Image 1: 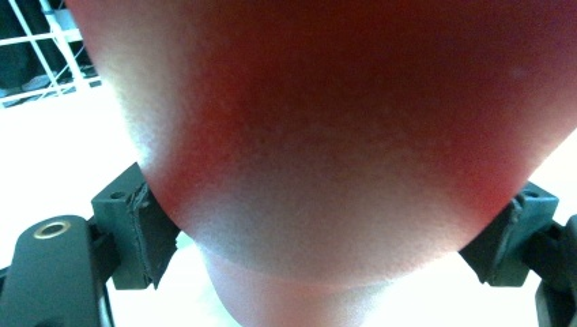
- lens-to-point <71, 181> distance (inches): 8.9
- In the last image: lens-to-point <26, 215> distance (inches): 7.8
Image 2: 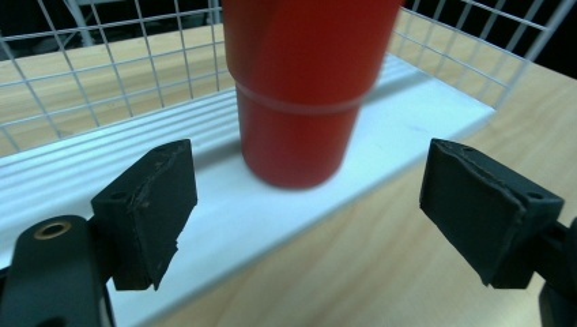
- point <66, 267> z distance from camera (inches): 2.2
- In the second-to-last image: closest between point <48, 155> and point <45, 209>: point <45, 209>
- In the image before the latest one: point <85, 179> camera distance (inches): 9.0
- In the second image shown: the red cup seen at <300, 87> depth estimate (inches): 5.3
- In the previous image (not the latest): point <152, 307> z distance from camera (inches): 5.7
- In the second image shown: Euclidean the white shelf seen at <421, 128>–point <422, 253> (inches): 4.6
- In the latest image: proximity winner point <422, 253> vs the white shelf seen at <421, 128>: point <422, 253>
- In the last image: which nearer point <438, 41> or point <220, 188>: point <220, 188>
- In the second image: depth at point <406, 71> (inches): 13.0
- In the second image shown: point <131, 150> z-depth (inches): 8.4
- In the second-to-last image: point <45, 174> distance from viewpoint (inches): 9.1
